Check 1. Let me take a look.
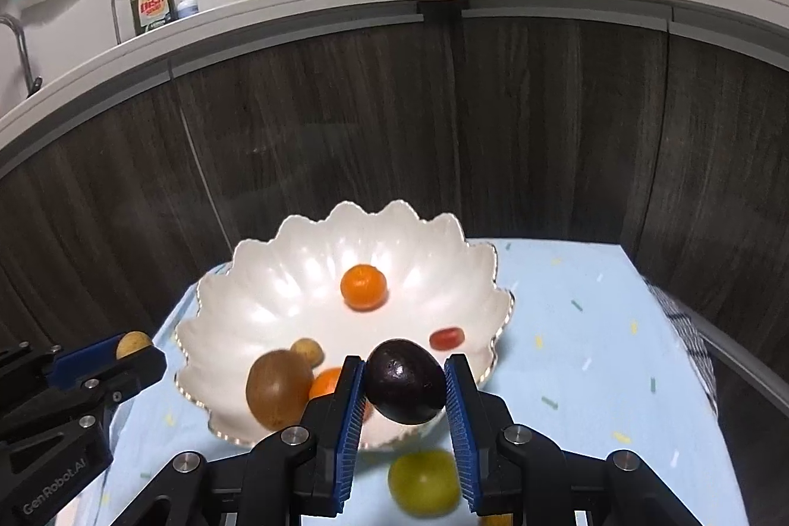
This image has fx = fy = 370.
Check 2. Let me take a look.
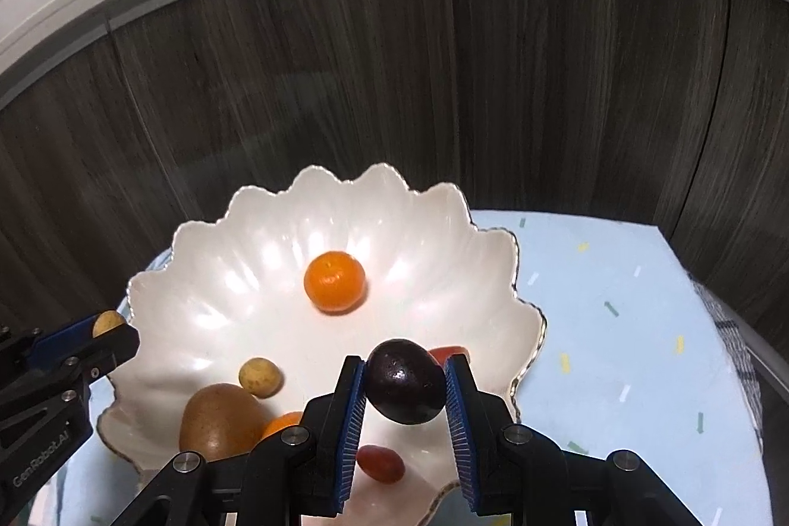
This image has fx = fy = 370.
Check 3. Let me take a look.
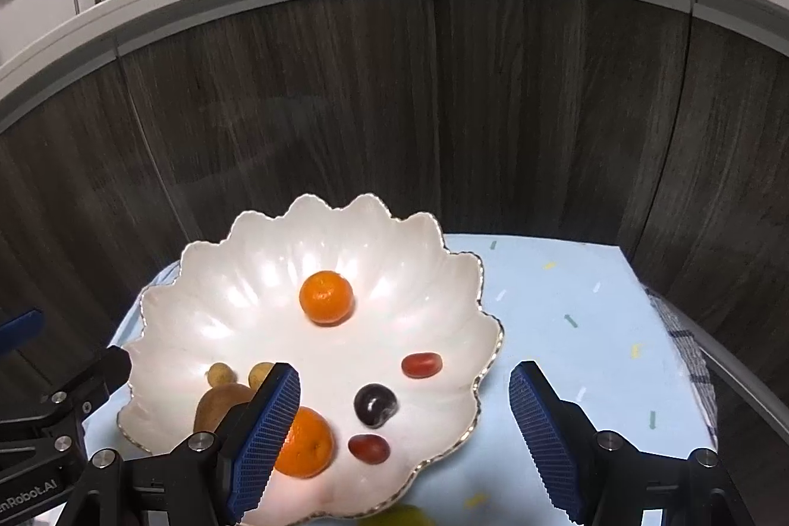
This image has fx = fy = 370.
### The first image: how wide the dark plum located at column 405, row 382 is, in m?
0.029 m

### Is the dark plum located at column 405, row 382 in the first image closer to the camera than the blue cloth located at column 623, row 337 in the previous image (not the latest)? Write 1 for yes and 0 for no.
1

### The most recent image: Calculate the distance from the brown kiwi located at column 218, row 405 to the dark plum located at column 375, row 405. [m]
0.101 m

